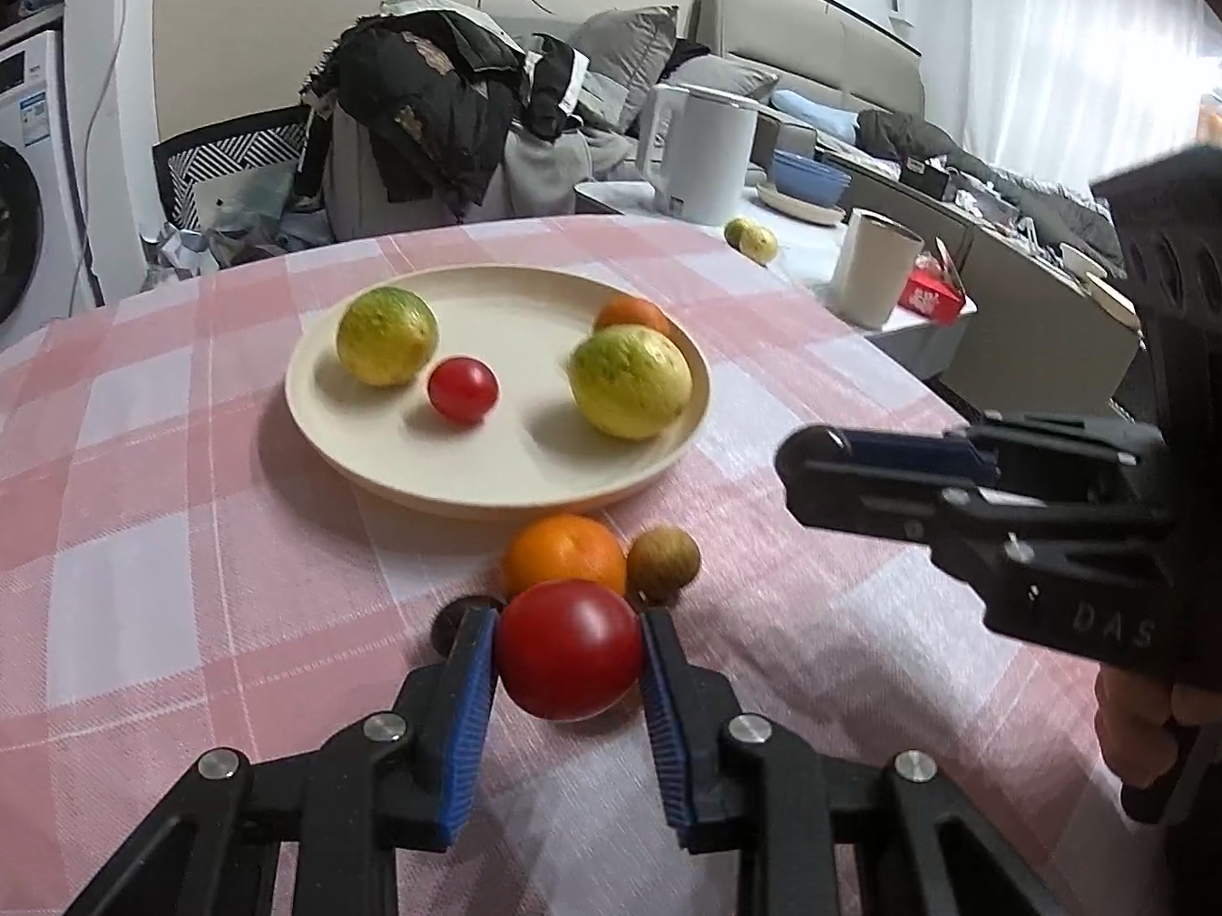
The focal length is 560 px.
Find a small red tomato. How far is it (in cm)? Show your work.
Position in the image: (464, 384)
Edge pixels: (435, 366), (488, 411)
Size in pixels = sqrt((488 - 435)^2 + (411 - 366)^2) = 70 px
Physical size ≈ 3.2 cm
Depth = focal length * physical size / size in pixels = 560 * 3.2 / 70 = 25.6 cm
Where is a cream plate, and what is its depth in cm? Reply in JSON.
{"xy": [534, 454], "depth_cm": 24.5}
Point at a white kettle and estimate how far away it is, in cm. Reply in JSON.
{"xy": [706, 127], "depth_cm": 71.1}
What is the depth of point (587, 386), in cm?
23.9
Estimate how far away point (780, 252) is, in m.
0.771
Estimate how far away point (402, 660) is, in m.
0.175
